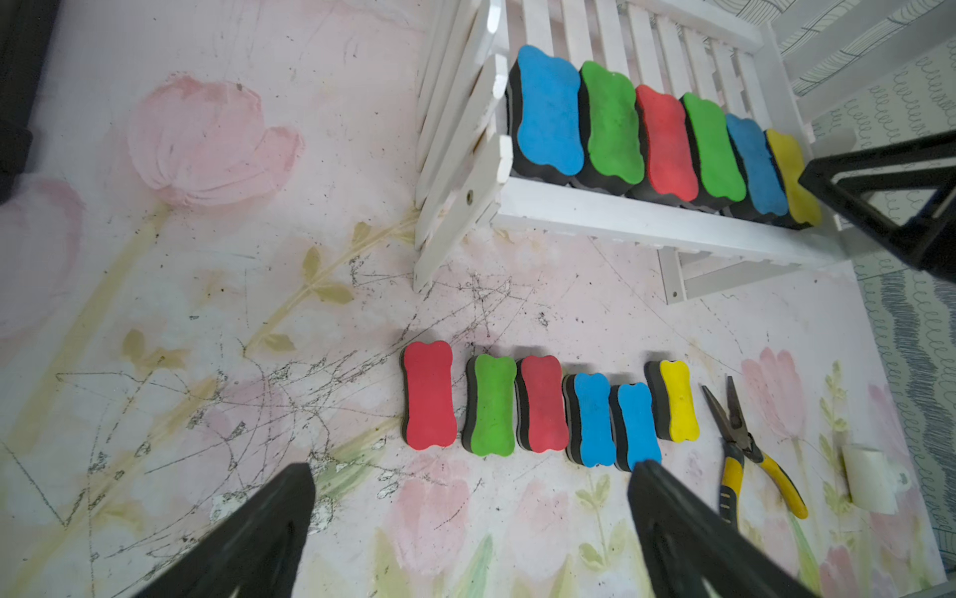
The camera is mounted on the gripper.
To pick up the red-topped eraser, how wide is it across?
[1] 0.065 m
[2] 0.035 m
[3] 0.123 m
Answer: 2
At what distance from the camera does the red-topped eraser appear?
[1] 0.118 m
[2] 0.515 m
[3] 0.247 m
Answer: 3
